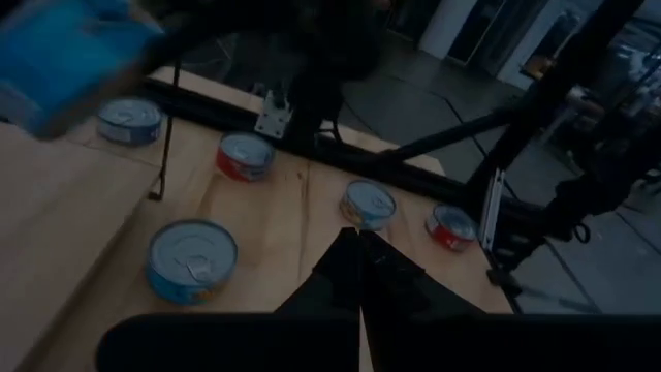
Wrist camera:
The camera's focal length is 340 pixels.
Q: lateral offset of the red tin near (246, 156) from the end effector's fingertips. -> left 13.9cm
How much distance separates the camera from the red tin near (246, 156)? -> about 49.4cm
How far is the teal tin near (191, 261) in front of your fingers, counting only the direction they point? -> about 18.5cm
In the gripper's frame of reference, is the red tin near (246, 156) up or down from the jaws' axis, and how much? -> down 6.8cm
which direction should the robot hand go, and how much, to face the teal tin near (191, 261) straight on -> left 14.9cm, down 12.3cm
